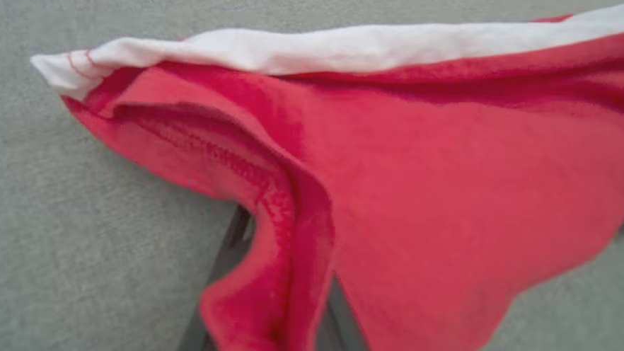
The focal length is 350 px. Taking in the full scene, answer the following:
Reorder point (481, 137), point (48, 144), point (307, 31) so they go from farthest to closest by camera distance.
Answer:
point (307, 31), point (481, 137), point (48, 144)

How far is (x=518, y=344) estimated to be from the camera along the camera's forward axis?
0.495 ft

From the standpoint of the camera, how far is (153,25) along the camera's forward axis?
172 mm

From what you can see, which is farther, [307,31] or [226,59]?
[307,31]

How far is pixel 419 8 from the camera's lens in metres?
0.244

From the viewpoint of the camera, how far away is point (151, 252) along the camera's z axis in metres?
0.121

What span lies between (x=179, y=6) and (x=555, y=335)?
23.9cm

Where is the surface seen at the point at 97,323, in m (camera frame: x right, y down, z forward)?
(-0.068, 0.047, 0.108)

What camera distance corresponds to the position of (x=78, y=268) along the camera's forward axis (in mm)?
113

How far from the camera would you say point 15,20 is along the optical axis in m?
0.153

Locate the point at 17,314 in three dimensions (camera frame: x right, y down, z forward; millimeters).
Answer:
(-91, 44, 102)

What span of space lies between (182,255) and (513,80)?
15.5cm

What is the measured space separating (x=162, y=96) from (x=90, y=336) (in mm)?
78

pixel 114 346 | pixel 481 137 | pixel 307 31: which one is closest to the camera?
pixel 114 346

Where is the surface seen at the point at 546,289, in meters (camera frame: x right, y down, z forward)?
(0.101, 0.049, 0.166)

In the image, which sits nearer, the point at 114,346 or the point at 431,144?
the point at 114,346

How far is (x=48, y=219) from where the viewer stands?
116 millimetres

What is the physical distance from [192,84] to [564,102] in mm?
166

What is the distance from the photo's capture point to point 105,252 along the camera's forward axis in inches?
4.61

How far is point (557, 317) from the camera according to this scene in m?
0.162

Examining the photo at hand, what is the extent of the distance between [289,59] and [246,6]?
0.319ft

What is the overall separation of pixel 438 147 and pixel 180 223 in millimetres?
104
